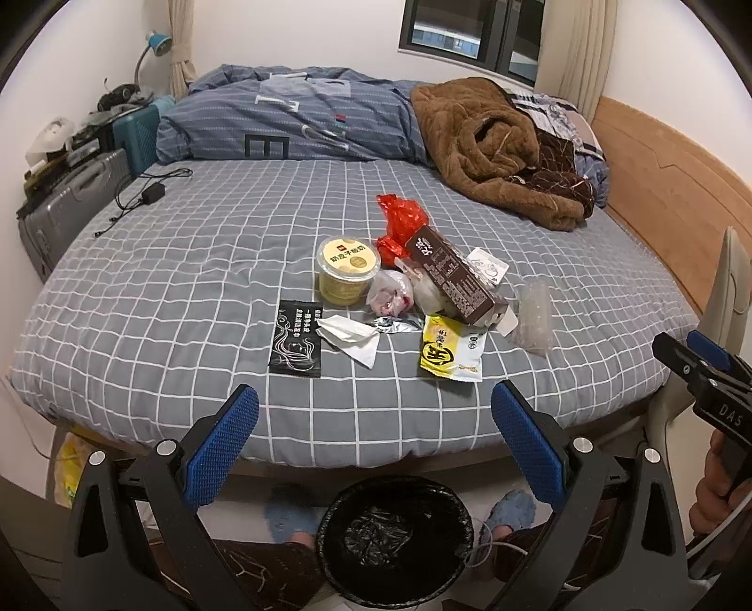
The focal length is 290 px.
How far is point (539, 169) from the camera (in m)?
0.83
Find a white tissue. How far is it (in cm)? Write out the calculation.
Position in the image: (350, 336)
Opposite edges: (317, 321), (376, 350)
Size in the image = sqrt((376 - 317)**2 + (350 - 321)**2) = 66 px
Actual size ~ 8.1 cm
Distance = focal length * actual size / size in the image = 290 * 8.1 / 66 = 35.6 cm
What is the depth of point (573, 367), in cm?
37.6
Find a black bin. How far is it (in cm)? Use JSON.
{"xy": [395, 536], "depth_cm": 56.0}
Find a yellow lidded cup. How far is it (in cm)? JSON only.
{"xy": [348, 273], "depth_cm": 36.3}
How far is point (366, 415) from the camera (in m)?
0.30
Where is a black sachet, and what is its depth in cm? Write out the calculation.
Position in the image: (295, 346)
Opposite edges: (273, 335), (321, 340)
Size in the image = sqrt((321 - 273)**2 + (340 - 335)**2) = 48 px
Actual size ~ 6.0 cm
Distance = focal length * actual size / size in the image = 290 * 6.0 / 48 = 36.2 cm
